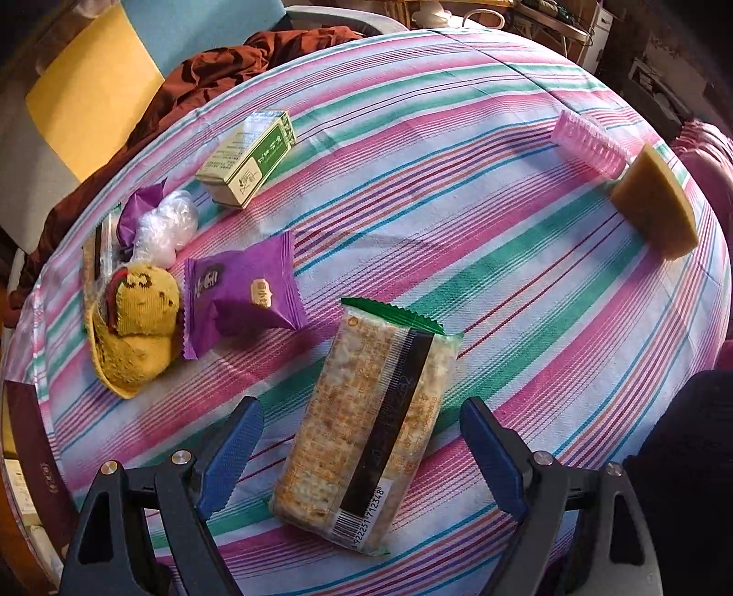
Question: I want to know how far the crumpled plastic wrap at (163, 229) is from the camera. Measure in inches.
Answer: 5.5 inches

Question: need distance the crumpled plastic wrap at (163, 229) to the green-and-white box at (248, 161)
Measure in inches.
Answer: 2.8 inches

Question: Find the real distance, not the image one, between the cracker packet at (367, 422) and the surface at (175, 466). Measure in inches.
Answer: 2.8 inches

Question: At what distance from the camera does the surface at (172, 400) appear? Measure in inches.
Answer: 5.1 inches

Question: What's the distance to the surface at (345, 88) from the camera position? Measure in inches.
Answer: 7.7 inches

